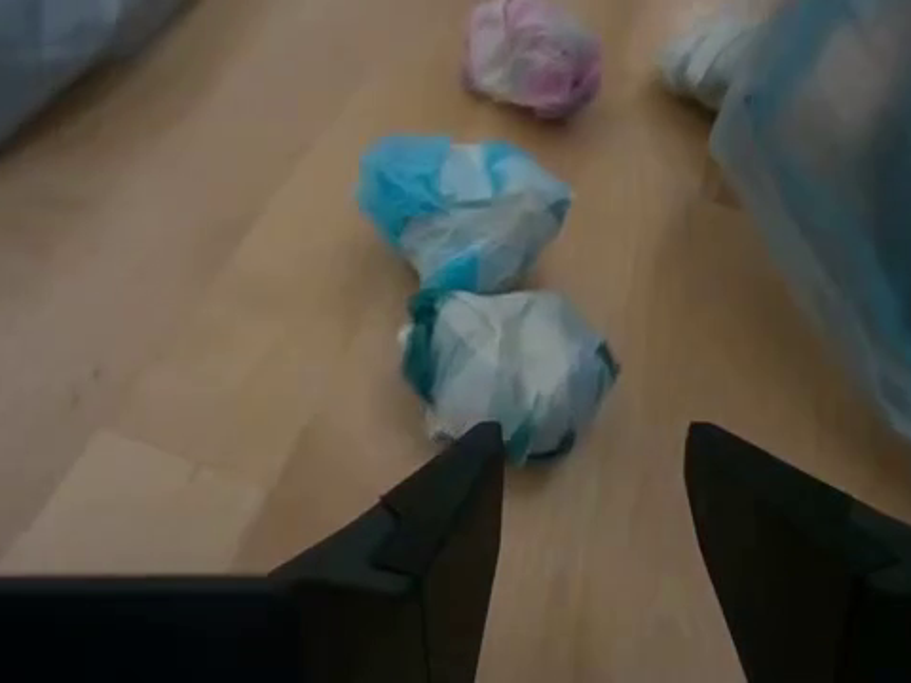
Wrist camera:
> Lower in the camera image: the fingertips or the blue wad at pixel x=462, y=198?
The fingertips.
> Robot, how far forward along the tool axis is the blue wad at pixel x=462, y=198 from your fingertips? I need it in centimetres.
About 6.9 centimetres.
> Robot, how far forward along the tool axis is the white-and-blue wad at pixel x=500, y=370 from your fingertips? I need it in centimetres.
About 3.8 centimetres.
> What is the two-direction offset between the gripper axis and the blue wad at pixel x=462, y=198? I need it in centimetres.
Left: 3.2 centimetres, up: 3.7 centimetres.
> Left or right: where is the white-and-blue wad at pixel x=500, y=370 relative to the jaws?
Left.
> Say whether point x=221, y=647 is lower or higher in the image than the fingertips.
Lower.
